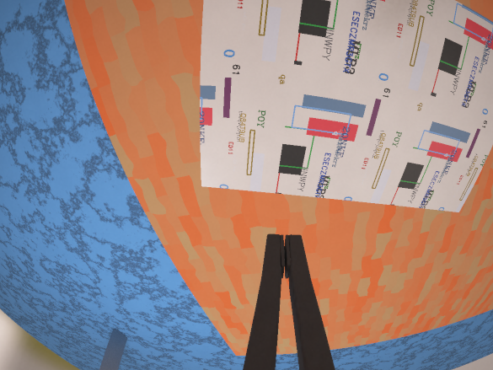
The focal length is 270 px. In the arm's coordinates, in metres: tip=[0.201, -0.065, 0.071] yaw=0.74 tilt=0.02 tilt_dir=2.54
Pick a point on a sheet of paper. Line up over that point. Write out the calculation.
Sheet of paper: pixel (352, 98)
Where the gripper would land: (278, 138)
Error right in the picture ≈ 0.058 m
Error up in the picture ≈ 0.039 m
Picture right, in the arm's axes = (cos(yaw), sin(yaw)) = (cos(0.74), sin(0.74)) = (0.738, 0.674)
Picture up, in the arm's axes = (-sin(yaw), cos(yaw)) = (-0.674, 0.738)
Move = error right × picture right + error up × picture up = 0.058 × (0.738, 0.674) + 0.039 × (-0.674, 0.738) = (0.017, 0.068) m
New position = tip + move = (0.201, -0.065) + (0.017, 0.068) = (0.218, 0.003) m
Distance to move = √(0.017² + 0.068²) = 0.070 m
Lined up before moving (within 0.02 m)? 0.070 ≥ 0.02, so no
